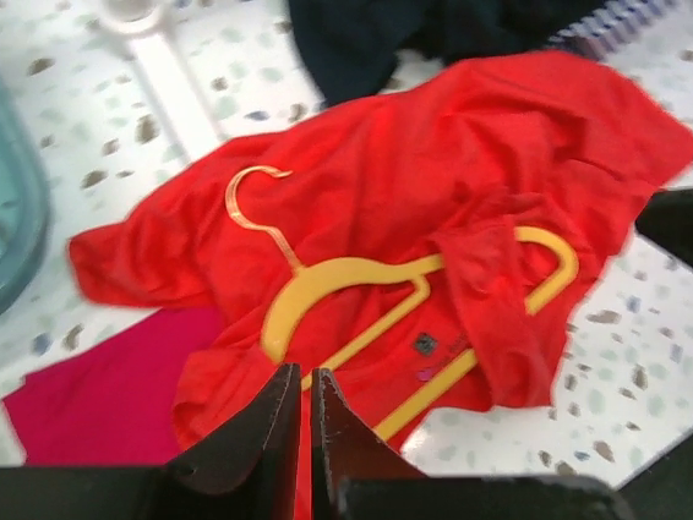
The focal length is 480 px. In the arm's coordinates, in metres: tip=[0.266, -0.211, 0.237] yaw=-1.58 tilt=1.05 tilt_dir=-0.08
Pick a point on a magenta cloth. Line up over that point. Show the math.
Magenta cloth: pixel (97, 409)
Spot straight below the gripper: (280, 389)
Error right in the image ≈ -0.127 m
Error up in the image ≈ -0.015 m
Image right, in the arm's axes = (cos(yaw), sin(yaw)) = (cos(-1.58), sin(-1.58)) = (-0.009, -1.000)
Image up, in the arm's axes = (-sin(yaw), cos(yaw)) = (1.000, -0.009)
Move = error right × image right + error up × image up = -0.127 × (-0.009, -1.000) + (-0.015) × (1.000, -0.009) = (-0.014, 0.127) m
Goal = tip + move = (0.266, -0.211) + (-0.014, 0.127) = (0.252, -0.084) m
Distance to move = √((-0.014)² + 0.127²) = 0.128 m
Lined up already (within 0.02 m)? 0.128 ≥ 0.02, so no
